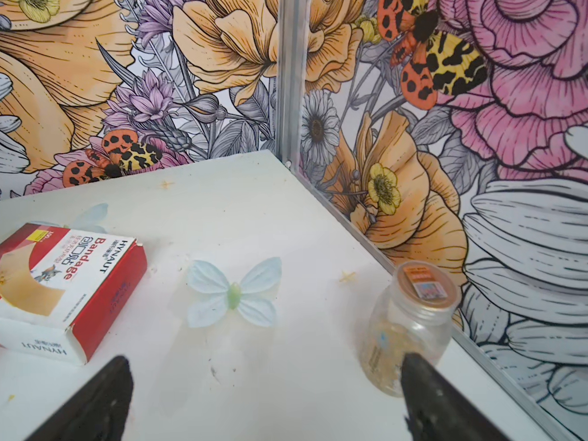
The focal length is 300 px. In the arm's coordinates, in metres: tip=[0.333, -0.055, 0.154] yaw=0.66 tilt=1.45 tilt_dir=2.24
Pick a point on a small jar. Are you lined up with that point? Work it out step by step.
Small jar: pixel (412, 334)
Spot straight below the gripper: below the image
Offset right in the image ≈ 0.095 m
Offset up in the image ≈ 0.067 m
Image right, in the arm's axes = (cos(yaw), sin(yaw)) = (cos(0.66), sin(0.66)) = (0.790, 0.613)
Image up, in the arm's axes = (-sin(yaw), cos(yaw)) = (-0.613, 0.790)
Move = offset right × image right + offset up × image up = 0.095 × (0.790, 0.613) + 0.067 × (-0.613, 0.790) = (0.034, 0.111) m
New position = tip + move = (0.333, -0.055) + (0.034, 0.111) = (0.367, 0.056) m
Length of the move = √(0.034² + 0.111²) = 0.116 m
Lined up (within 0.02 m)? 0.116 ≥ 0.02, so no
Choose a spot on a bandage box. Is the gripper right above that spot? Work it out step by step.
Bandage box: pixel (39, 291)
Spot straight below the gripper: below the image
Offset right in the image ≈ -0.195 m
Offset up in the image ≈ 0.116 m
Image right, in the arm's axes = (cos(yaw), sin(yaw)) = (cos(0.66), sin(0.66)) = (0.790, 0.613)
Image up, in the arm's axes = (-sin(yaw), cos(yaw)) = (-0.613, 0.790)
Move = offset right × image right + offset up × image up = -0.195 × (0.790, 0.613) + 0.116 × (-0.613, 0.790) = (-0.225, -0.028) m
New position = tip + move = (0.333, -0.055) + (-0.225, -0.028) = (0.108, -0.083) m
Length of the move = √((-0.225)² + (-0.028)²) = 0.227 m
Lined up (within 0.02 m)? 0.227 ≥ 0.02, so no
